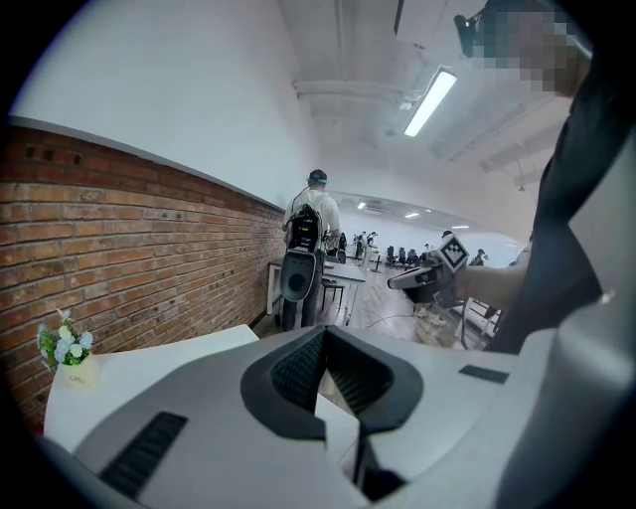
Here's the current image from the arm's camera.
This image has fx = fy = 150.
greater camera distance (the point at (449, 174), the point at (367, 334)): point at (449, 174)
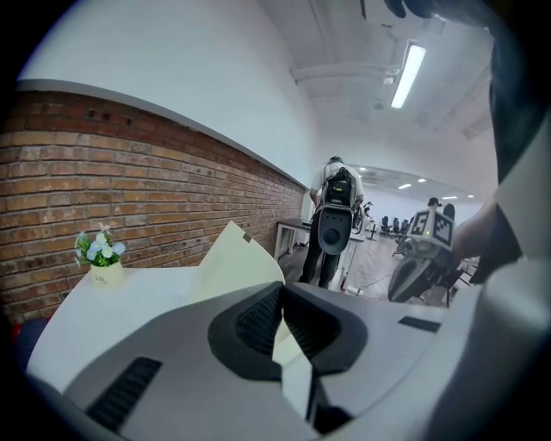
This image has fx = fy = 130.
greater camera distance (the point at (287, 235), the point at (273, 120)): point at (287, 235)
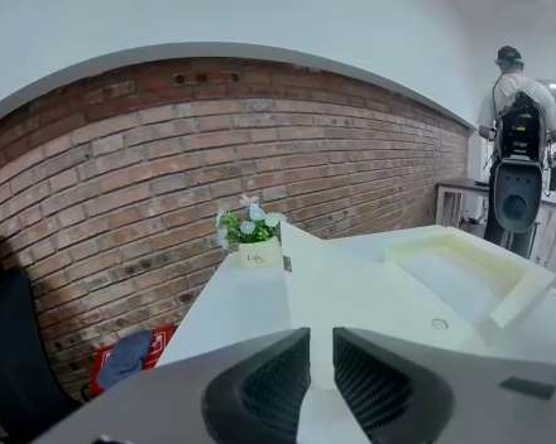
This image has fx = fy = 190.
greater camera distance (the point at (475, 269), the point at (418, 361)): point at (475, 269)
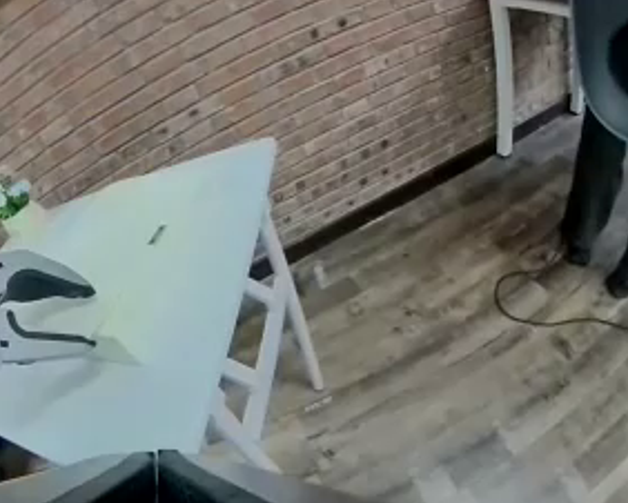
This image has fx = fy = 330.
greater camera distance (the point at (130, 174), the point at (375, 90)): point at (375, 90)
